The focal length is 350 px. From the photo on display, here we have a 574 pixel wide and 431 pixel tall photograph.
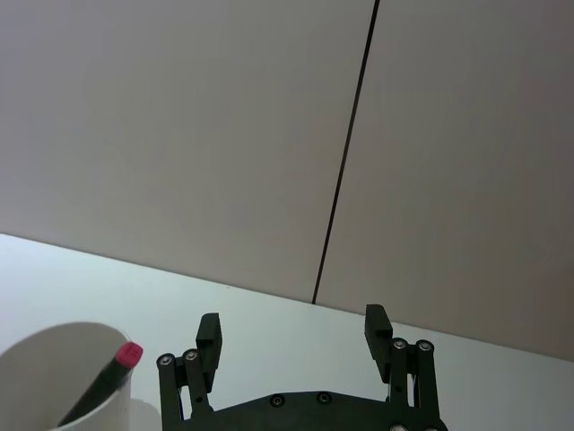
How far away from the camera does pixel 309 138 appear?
415 mm

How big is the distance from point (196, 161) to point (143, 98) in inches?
3.91

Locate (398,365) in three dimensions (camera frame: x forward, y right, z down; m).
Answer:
(0.143, 0.046, 0.061)

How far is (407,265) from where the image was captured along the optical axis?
458mm

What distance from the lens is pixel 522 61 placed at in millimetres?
335

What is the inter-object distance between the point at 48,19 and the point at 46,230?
31.6cm

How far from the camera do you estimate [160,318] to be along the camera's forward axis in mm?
464

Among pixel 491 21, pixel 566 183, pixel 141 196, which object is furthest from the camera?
pixel 141 196

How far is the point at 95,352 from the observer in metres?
0.315

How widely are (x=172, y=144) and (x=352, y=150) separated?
23.0cm

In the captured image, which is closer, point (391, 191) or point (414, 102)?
point (414, 102)

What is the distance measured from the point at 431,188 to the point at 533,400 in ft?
0.899

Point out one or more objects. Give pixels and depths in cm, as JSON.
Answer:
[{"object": "cup", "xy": [63, 382], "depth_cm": 31.1}]

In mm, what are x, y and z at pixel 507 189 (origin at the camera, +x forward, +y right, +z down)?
(386, 245, -29)

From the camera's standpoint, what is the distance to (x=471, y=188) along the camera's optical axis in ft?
1.294

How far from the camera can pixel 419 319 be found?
1.600 feet

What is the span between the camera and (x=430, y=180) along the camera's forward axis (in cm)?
40.2

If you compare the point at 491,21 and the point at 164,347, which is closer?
the point at 491,21
